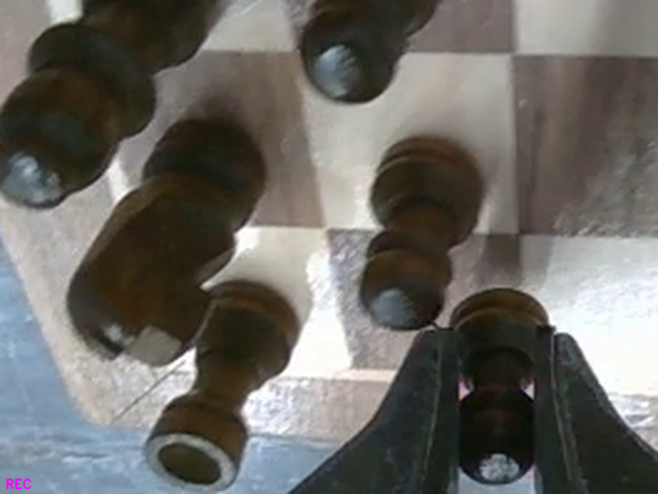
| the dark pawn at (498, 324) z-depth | 14.5 cm |
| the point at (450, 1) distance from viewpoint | 13.6 cm |
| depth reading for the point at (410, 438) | 10.3 cm |
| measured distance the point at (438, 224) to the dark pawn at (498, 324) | 1.6 cm |
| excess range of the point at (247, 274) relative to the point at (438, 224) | 3.2 cm |
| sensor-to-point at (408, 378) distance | 12.4 cm |
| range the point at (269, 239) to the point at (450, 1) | 5.2 cm |
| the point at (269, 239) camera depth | 17.0 cm |
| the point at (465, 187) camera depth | 14.9 cm |
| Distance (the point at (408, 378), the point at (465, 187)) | 3.6 cm |
